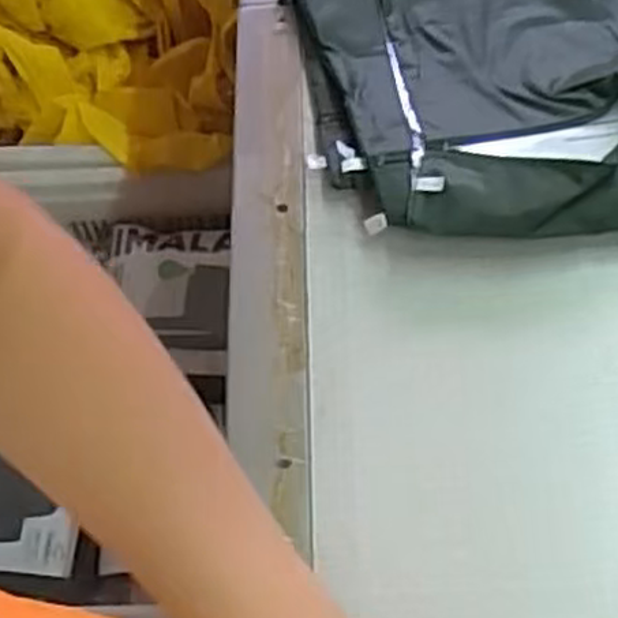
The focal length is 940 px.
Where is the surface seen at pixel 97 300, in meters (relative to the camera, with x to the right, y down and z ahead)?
(-0.081, -0.003, 0.360)

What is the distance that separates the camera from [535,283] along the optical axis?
1.950 ft

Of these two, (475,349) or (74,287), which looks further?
(475,349)

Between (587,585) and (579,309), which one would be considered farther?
(579,309)

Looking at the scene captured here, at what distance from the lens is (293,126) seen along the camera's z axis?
2.192 feet

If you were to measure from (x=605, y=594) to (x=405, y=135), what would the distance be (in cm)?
30.9

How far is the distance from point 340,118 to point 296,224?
0.087 m

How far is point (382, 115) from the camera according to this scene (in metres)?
0.650

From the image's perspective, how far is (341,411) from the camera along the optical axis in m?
0.561

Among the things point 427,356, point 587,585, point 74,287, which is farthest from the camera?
point 427,356

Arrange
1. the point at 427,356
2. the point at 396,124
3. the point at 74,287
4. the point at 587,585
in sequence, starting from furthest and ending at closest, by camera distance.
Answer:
the point at 396,124 > the point at 427,356 > the point at 587,585 > the point at 74,287

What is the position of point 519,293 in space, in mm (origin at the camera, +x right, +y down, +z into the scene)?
(131, -10, 591)

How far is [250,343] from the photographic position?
0.579 m

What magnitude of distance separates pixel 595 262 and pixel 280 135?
0.234 m

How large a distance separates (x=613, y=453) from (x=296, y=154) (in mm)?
285

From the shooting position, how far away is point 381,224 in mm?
605

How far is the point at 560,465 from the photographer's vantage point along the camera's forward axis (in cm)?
53.9

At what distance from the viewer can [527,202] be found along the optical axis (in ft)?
1.913

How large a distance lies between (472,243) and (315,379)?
0.134 metres

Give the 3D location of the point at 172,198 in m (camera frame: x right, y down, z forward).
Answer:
(-0.172, -0.140, 1.184)

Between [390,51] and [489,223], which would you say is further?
[390,51]

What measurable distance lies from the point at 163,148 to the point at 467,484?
2.636ft

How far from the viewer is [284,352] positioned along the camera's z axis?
0.577 meters
